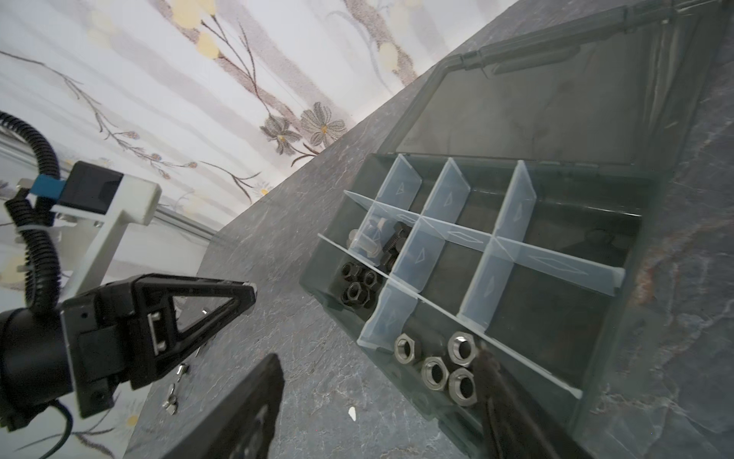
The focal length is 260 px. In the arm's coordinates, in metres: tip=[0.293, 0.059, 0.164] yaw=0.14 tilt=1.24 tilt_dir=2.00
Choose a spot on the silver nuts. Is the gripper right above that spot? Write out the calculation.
Silver nuts: pixel (434, 371)
Going straight down, the gripper lands at: (509, 401)
Gap right in the picture ≈ -0.054 m
Gap up in the picture ≈ 0.023 m
Picture right, in the arm's axes = (cos(yaw), sin(yaw)) = (cos(0.14), sin(0.14)) = (0.990, 0.140)
Picture up, in the arm's axes = (-sin(yaw), cos(yaw)) = (-0.140, 0.990)
Move = gap right × picture right + gap up × picture up = -0.054 × (0.990, 0.140) + 0.023 × (-0.140, 0.990) = (-0.057, 0.015) m
New position = tip + move = (0.293, 0.059) + (-0.057, 0.015) = (0.236, 0.074) m
Length of the move = √((-0.057)² + 0.015²) = 0.059 m
Lined up (within 0.02 m)? 0.059 ≥ 0.02, so no
